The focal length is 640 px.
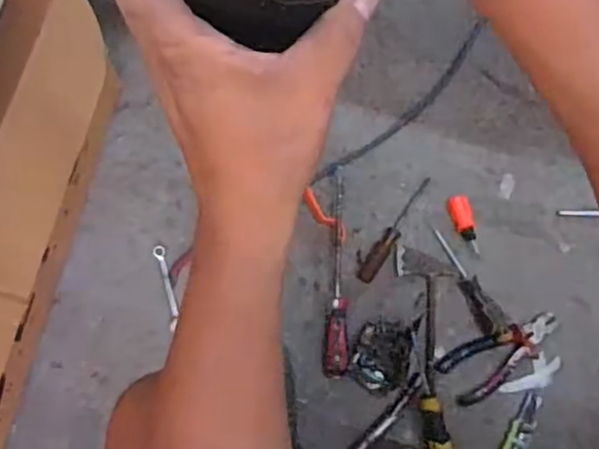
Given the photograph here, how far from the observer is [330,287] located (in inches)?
36.28

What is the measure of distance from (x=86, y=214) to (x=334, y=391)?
0.427 m

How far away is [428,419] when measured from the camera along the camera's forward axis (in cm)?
86.4

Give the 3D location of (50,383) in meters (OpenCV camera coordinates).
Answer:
(-0.349, 0.223, 0.872)

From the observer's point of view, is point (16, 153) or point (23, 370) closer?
point (16, 153)

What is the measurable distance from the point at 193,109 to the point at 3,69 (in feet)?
1.498

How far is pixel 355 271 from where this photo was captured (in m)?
0.936

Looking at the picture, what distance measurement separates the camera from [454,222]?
37.97 inches

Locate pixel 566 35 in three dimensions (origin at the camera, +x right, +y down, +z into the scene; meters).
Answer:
(0.109, -0.078, 0.268)

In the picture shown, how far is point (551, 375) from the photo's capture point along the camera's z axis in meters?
0.929

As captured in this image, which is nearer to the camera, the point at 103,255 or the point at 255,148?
the point at 255,148

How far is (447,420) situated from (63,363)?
53.7cm

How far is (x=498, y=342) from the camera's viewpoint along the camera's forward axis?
910mm

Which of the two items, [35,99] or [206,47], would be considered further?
[35,99]

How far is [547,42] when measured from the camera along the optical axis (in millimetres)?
272

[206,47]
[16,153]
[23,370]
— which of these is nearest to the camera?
[206,47]

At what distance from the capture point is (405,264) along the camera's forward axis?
3.105ft

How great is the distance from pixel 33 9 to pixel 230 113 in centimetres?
49.2

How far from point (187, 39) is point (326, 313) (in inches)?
26.53

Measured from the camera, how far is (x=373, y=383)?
888 millimetres

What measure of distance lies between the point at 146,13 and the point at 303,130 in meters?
0.084

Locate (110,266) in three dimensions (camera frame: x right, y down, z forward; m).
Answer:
(-0.281, 0.063, 0.923)

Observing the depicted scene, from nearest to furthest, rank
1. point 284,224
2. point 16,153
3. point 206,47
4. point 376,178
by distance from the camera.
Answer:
point 206,47
point 284,224
point 16,153
point 376,178
